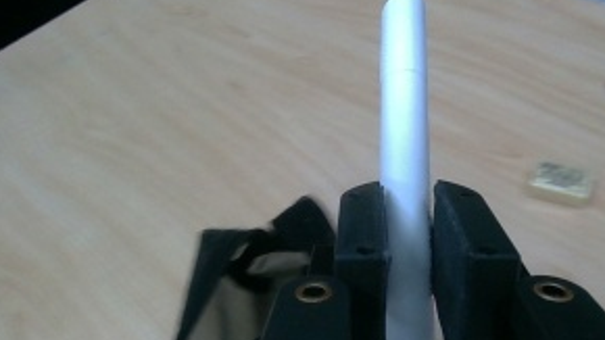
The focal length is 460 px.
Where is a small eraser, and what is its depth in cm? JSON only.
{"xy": [560, 184], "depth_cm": 27.3}
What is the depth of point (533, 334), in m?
0.07
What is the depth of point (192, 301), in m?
0.20
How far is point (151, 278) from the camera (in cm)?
28.9
